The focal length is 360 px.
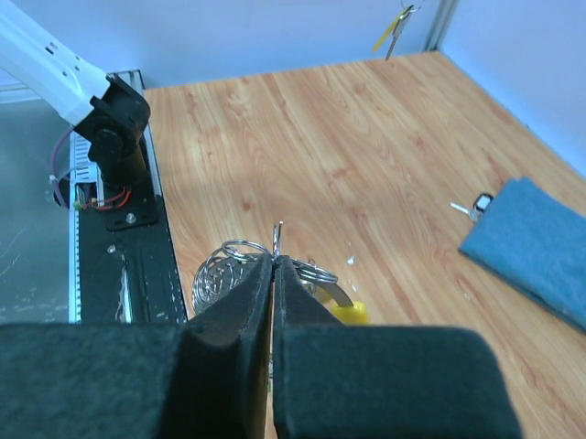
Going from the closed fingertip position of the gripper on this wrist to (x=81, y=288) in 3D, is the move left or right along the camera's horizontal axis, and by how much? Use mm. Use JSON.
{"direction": "left", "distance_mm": 253}

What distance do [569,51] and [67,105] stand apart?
0.813 metres

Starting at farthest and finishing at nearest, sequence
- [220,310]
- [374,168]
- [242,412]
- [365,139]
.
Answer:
[365,139] > [374,168] > [220,310] > [242,412]

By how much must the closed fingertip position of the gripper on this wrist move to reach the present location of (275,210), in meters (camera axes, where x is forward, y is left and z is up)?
(0.391, 0.016, 0.029)

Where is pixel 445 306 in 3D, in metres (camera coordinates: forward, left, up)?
(0.462, -0.202, -0.117)

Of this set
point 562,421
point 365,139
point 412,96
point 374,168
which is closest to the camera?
point 562,421

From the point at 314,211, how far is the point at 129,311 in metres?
0.286

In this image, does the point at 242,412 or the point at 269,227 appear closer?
the point at 242,412

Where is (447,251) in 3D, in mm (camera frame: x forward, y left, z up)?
(517, -229, -49)

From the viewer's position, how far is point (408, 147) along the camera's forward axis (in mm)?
652

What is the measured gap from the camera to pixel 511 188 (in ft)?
1.892

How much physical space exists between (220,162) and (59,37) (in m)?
0.388

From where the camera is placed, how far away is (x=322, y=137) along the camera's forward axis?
651 millimetres

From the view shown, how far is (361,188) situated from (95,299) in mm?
410

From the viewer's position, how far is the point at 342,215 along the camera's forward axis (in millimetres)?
543

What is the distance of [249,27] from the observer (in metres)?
0.743

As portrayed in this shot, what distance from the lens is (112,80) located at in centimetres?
44.2

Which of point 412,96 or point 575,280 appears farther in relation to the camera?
point 412,96

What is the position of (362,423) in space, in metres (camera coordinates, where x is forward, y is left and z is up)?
(0.028, -0.006, -0.017)

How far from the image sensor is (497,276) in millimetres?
493

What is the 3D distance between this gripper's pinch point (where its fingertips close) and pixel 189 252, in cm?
36.2

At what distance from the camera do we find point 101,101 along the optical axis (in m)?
0.422

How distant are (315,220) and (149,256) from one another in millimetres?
238

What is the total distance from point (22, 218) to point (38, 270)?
0.099 metres

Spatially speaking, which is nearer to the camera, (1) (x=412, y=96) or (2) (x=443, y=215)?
(2) (x=443, y=215)

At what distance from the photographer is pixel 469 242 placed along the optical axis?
20.02 inches

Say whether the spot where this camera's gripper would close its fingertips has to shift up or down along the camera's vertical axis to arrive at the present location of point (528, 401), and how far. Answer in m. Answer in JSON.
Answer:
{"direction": "down", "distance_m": 0.189}
